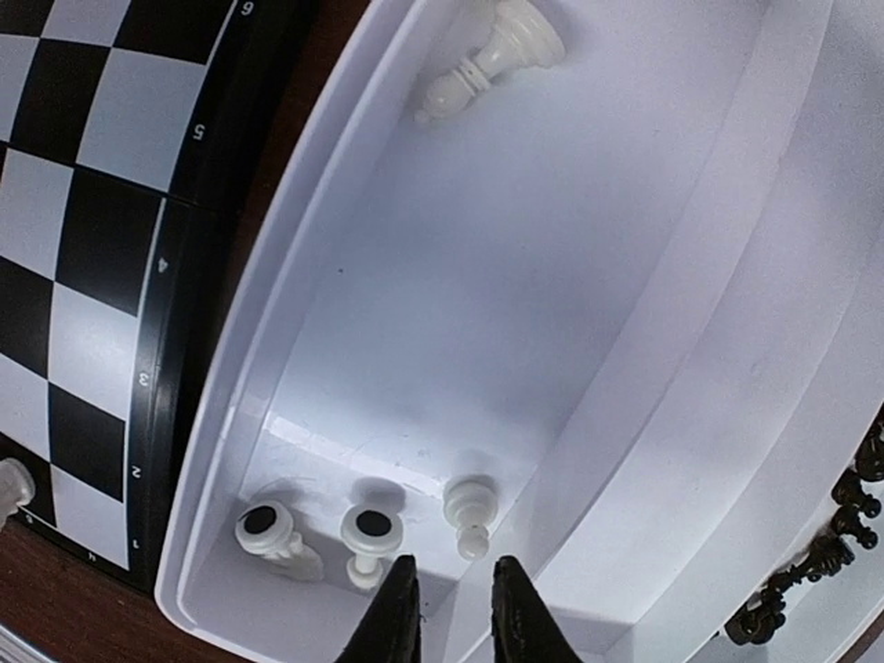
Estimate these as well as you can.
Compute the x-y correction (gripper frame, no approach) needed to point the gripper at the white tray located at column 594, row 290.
Right by 3.6 cm, up by 4.8 cm.

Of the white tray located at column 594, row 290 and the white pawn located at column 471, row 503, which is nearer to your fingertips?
The white pawn.

